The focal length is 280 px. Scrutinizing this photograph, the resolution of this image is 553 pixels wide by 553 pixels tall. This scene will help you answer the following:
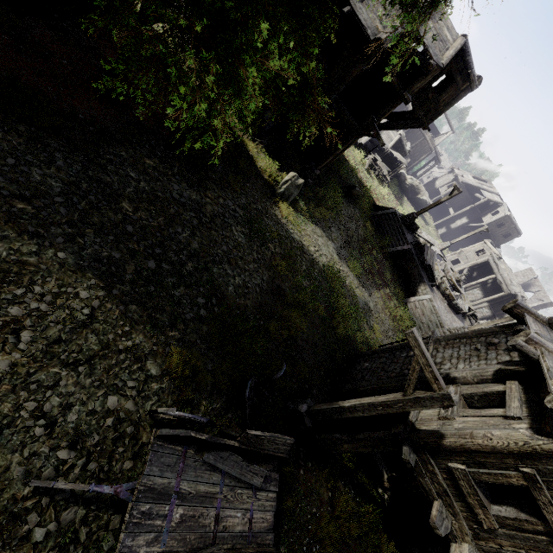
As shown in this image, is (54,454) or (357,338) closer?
(54,454)

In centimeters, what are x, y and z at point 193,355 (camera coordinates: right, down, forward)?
(-190, 182, 637)

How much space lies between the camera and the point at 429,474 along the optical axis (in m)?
6.22

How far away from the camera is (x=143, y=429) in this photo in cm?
516

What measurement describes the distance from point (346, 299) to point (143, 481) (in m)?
10.5

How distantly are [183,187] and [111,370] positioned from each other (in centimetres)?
614

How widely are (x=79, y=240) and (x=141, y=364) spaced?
299 centimetres

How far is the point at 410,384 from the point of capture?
561 centimetres

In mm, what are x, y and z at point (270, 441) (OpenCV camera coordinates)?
(-131, 3357, 5609)

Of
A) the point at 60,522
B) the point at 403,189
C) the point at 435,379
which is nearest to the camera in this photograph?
the point at 60,522

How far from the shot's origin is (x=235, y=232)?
10.1 meters

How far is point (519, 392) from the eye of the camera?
6.12 metres

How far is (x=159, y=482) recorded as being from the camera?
423cm

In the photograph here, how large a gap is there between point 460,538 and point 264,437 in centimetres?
510

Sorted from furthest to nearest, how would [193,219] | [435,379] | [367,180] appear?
1. [367,180]
2. [193,219]
3. [435,379]

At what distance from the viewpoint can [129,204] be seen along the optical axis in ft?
24.1

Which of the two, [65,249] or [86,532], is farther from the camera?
[65,249]

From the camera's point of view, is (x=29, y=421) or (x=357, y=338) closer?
(x=29, y=421)

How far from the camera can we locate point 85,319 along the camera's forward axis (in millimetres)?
5344

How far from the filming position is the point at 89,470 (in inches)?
172

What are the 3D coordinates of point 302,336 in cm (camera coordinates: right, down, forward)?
(97, 220, 1015)

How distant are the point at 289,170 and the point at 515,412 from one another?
1394 centimetres

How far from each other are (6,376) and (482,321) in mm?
39520
